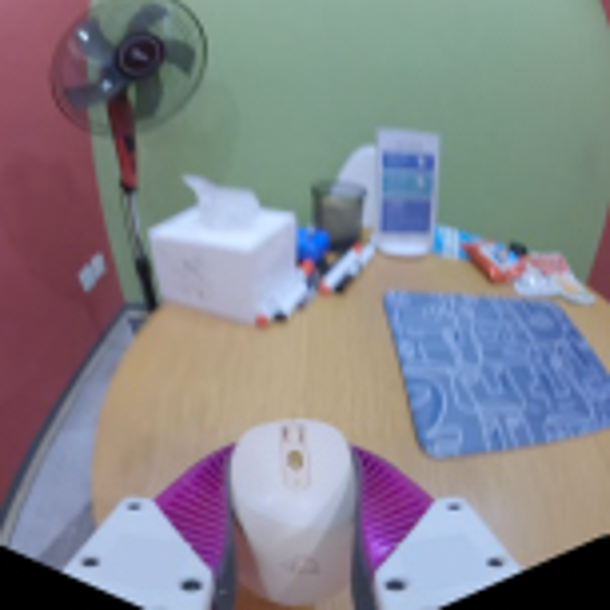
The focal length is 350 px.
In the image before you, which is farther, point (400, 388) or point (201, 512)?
point (400, 388)

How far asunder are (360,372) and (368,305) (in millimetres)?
123

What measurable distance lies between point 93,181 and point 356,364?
1.448 meters

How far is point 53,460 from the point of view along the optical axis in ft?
2.975

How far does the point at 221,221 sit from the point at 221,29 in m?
1.089

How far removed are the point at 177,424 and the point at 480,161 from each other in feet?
4.567

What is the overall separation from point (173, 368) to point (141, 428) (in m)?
0.078

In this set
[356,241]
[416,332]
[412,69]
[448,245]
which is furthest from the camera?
[412,69]

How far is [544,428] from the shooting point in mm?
258

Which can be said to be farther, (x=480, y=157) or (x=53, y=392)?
(x=480, y=157)

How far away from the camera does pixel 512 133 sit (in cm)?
108.9

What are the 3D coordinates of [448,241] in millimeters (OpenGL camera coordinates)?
(273, 123, -618)

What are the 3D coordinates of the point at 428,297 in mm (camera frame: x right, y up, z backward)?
(164, 12, -445)

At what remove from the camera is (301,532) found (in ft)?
0.348

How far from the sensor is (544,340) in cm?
37.0

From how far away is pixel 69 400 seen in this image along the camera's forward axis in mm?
1126

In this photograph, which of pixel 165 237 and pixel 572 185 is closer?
pixel 165 237

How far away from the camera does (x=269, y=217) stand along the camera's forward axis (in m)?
0.419

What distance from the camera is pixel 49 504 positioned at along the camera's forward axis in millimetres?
757

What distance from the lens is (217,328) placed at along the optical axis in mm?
388

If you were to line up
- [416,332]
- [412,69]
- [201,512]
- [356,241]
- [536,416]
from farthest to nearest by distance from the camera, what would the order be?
1. [412,69]
2. [356,241]
3. [416,332]
4. [536,416]
5. [201,512]

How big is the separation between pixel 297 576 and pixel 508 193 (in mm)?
1533

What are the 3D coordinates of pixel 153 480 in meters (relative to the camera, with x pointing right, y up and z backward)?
(-0.115, -0.133, -0.224)
